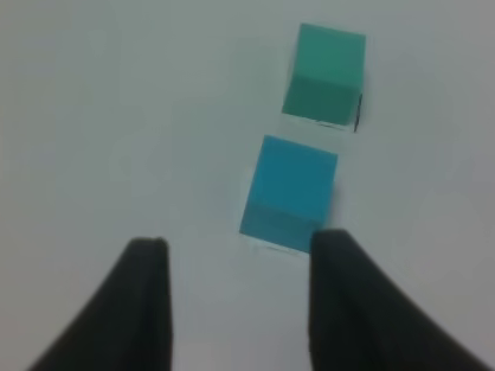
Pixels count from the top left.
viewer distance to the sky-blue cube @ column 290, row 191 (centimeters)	35.5
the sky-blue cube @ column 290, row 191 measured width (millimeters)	40
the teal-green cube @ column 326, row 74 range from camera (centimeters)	40.5
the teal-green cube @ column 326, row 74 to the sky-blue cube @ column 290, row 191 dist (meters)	0.082
